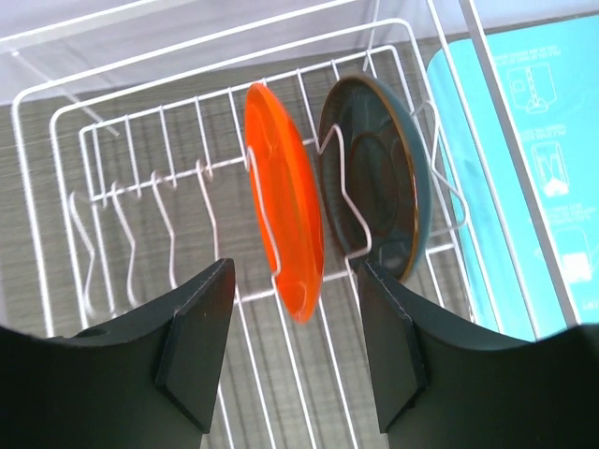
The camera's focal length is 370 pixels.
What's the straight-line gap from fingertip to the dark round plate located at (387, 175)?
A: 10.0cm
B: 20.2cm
A
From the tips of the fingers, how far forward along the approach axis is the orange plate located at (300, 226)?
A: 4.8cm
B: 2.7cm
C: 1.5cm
B
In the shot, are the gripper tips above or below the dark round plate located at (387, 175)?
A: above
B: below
B
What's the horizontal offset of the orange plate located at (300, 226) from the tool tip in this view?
0.3cm to the right
